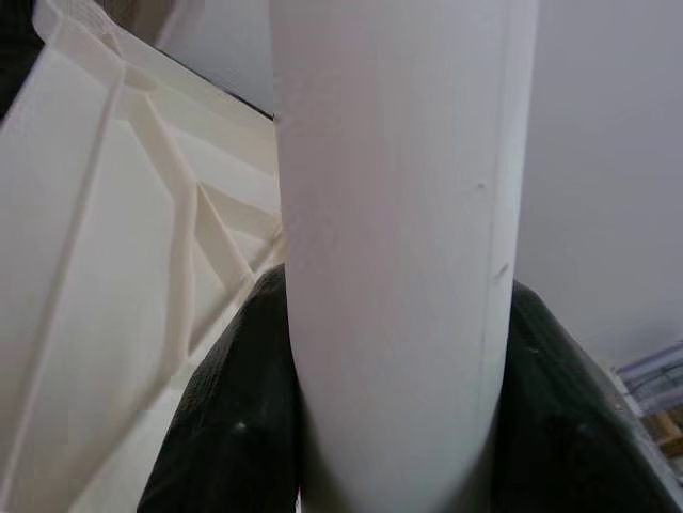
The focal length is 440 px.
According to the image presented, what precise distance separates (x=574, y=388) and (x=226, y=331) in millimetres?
48

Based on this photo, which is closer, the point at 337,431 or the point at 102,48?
the point at 337,431

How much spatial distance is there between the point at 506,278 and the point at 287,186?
0.033m

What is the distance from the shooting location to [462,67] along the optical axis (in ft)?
0.176

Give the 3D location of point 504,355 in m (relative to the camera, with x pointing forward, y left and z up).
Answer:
(0.062, -0.022, -0.014)

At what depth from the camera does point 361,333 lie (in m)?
0.057

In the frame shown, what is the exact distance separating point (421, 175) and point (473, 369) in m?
0.027

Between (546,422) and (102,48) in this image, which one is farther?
(102,48)

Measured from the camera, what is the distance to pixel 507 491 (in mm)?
61

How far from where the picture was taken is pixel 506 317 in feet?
0.202

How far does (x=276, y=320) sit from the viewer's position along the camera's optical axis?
64 millimetres

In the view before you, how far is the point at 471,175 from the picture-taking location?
0.055 m

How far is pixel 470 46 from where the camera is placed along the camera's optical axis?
5.3cm

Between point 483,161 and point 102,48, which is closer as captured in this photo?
point 483,161

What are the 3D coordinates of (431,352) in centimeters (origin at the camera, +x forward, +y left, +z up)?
(5.6, -1.1, -1.2)

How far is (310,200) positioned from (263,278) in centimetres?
2.2

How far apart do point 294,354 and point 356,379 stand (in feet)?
0.035

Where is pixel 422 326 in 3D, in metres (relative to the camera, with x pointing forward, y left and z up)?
(0.056, -0.009, -0.009)

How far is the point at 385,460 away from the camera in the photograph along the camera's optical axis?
5.8cm

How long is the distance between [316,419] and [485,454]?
0.025m

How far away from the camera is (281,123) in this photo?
2.36 inches
